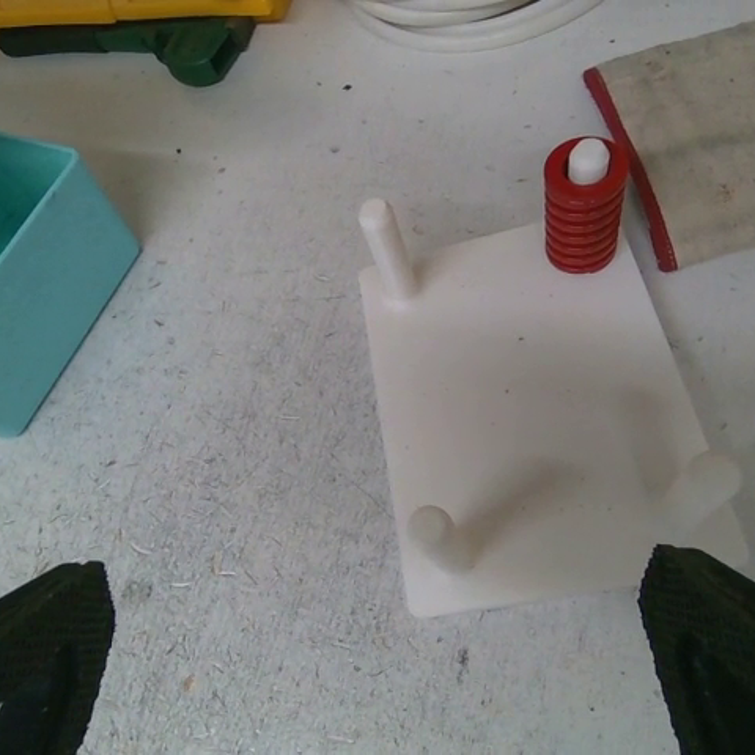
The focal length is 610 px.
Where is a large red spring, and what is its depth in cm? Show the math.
Location: (581, 213)
Opposite edges: (546, 205), (622, 205)
Size in pixels = 622 - 546 = 76 px
Actual size ≈ 2.7 cm
Depth = focal length · actual size / size in pixels = 610 · 2.7 / 76 = 21.7 cm
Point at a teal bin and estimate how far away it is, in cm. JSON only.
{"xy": [51, 252], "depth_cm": 30.4}
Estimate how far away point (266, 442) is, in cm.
28.5
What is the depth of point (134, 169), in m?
0.387
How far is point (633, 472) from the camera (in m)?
0.227
